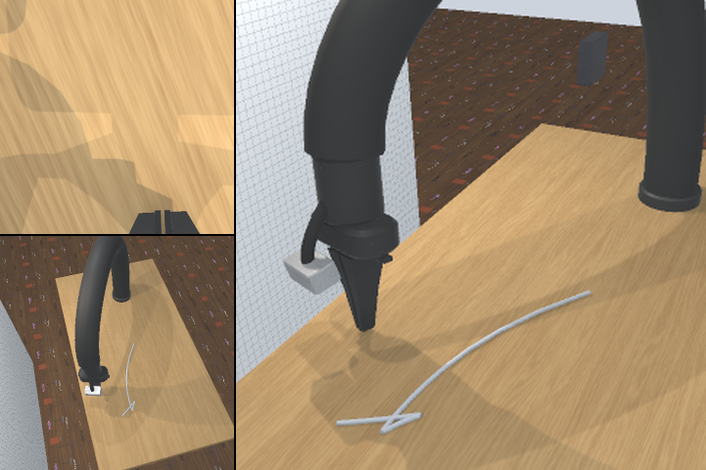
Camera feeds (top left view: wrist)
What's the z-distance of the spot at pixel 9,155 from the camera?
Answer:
~9.6 centimetres
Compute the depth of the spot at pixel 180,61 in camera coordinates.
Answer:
~8.2 centimetres
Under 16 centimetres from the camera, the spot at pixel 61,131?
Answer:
yes
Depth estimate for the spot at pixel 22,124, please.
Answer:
~9.4 centimetres
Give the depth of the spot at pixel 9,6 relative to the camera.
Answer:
~9.0 centimetres
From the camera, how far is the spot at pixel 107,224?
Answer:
~9.3 centimetres
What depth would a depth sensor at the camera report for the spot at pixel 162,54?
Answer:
~8.3 centimetres
